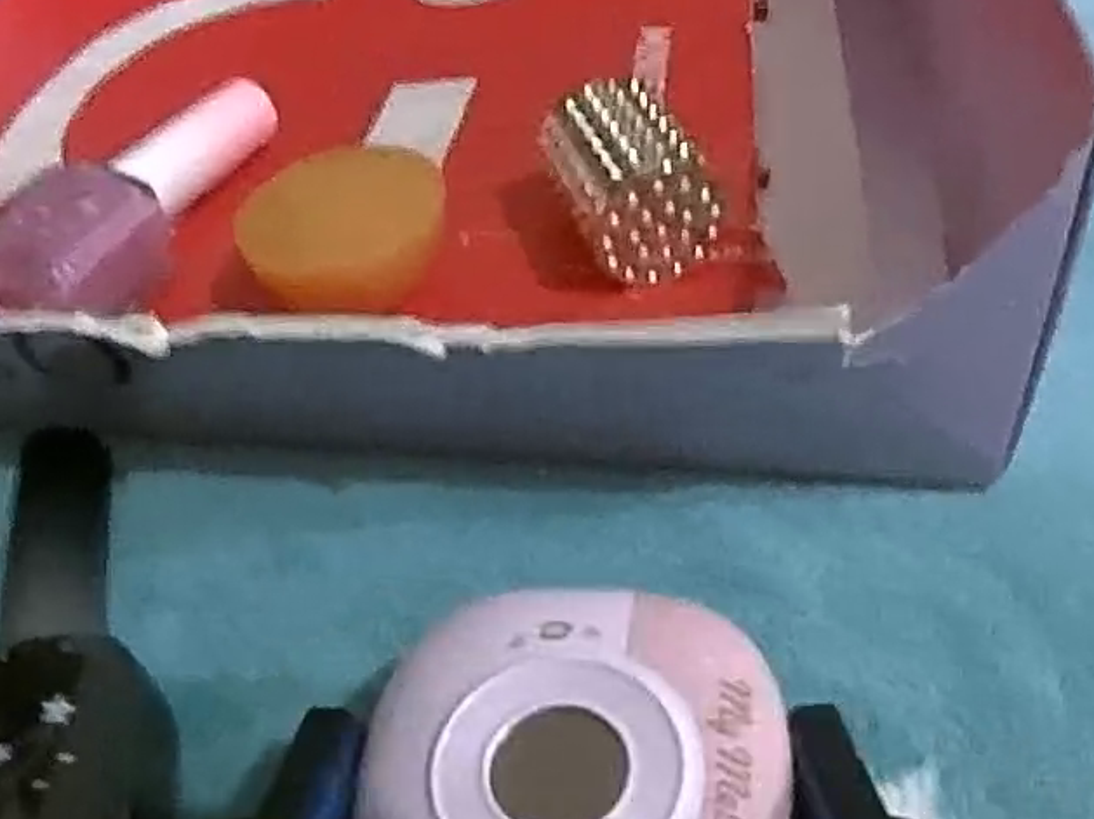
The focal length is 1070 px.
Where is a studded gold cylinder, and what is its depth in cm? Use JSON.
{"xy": [635, 186], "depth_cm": 16.8}
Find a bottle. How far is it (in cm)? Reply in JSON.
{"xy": [86, 233], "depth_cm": 17.8}
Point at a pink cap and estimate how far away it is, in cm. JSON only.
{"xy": [220, 133], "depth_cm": 21.1}
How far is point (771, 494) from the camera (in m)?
0.157
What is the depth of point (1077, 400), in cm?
16.5
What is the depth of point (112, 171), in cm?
19.0
